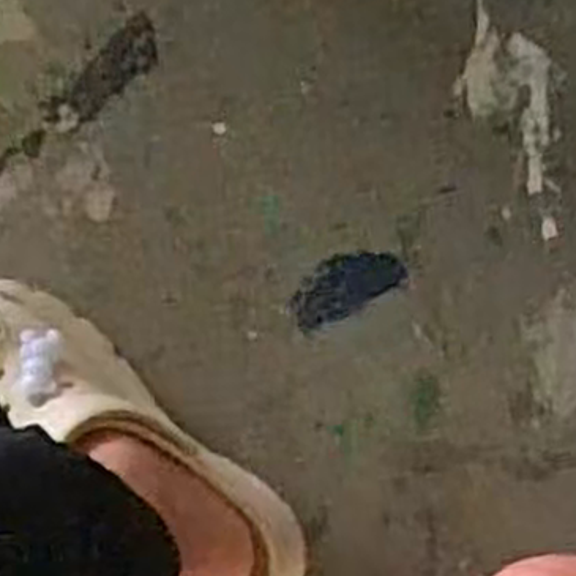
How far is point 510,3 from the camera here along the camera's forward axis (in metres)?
0.77

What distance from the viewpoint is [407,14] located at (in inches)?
30.39

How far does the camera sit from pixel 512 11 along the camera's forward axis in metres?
0.77

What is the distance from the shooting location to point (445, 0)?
30.39 inches

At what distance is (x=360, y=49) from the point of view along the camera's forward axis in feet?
2.53

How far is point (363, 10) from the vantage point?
2.543 feet
